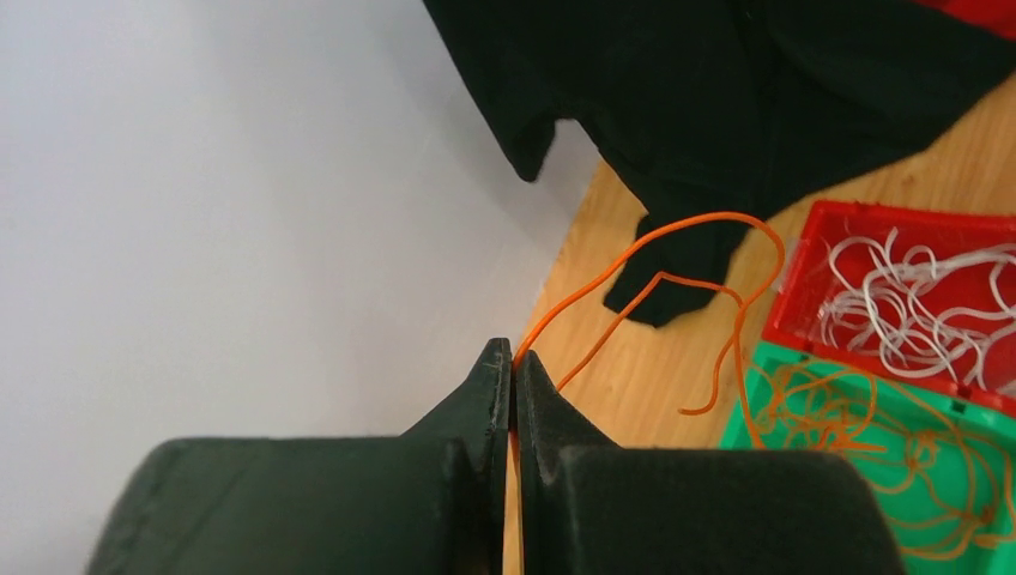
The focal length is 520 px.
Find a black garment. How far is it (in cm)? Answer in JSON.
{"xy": [742, 101], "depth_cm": 44.5}
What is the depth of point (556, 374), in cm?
60.4
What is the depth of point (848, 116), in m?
0.442
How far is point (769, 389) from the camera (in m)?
0.387
